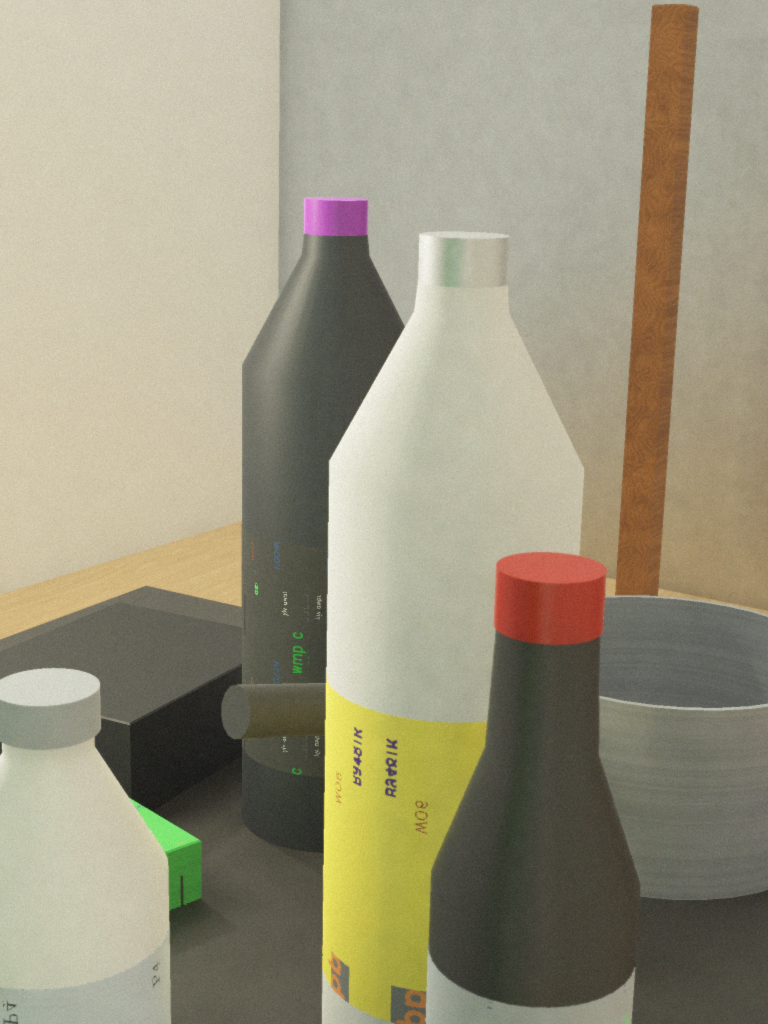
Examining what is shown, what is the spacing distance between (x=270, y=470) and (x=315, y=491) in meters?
0.024

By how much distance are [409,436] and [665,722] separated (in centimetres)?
25.5

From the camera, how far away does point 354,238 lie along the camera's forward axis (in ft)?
2.318

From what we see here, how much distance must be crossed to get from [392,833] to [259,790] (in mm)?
245

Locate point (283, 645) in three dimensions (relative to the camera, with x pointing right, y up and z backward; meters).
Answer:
(-0.048, -0.063, -0.728)

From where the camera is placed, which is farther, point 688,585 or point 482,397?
point 688,585

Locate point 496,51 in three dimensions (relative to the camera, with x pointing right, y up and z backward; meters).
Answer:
(0.311, 1.273, -4.243)

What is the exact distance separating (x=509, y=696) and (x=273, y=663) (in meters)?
0.331

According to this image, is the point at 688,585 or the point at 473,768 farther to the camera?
the point at 688,585

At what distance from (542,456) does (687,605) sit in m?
0.368

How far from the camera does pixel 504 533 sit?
1.621ft

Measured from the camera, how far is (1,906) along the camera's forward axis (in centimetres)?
42.2

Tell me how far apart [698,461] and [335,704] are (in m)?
3.705

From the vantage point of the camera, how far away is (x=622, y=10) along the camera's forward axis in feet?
13.155

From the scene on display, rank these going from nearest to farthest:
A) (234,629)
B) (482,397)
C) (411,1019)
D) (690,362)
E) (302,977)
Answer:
1. (482,397)
2. (411,1019)
3. (302,977)
4. (234,629)
5. (690,362)

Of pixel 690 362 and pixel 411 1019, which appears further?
pixel 690 362

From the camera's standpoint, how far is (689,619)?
2.771ft

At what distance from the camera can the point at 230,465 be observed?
479.0cm

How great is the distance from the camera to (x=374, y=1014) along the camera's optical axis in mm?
543

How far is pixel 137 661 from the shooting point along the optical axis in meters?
0.846

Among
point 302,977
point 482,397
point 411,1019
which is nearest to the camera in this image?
point 482,397

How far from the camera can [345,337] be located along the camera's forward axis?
0.697 meters

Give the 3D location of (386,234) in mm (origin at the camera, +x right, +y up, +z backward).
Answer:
(7, 826, -4569)
